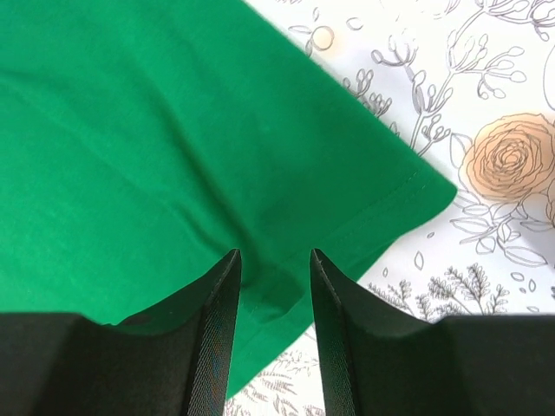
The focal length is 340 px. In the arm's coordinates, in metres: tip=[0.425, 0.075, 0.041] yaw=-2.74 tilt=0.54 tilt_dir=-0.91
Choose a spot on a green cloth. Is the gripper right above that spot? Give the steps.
Green cloth: pixel (174, 136)
Going straight down, the gripper lands at: (283, 230)
Error right in the picture ~ -0.053 m
Error up in the picture ~ 0.047 m
Picture right, in the arm's axes = (cos(yaw), sin(yaw)) = (cos(-2.74), sin(-2.74)) = (-0.920, -0.391)
Picture up, in the arm's axes = (-sin(yaw), cos(yaw)) = (0.391, -0.920)
Move = error right * picture right + error up * picture up = -0.053 * (-0.920, -0.391) + 0.047 * (0.391, -0.920) = (0.067, -0.023) m
Target = tip + move = (0.425, 0.075) + (0.067, -0.023) = (0.492, 0.052) m
Distance to move = sqrt(0.067**2 + (-0.023)**2) = 0.071 m
Lined up (within 0.02 m)? 0.071 >= 0.02, so no
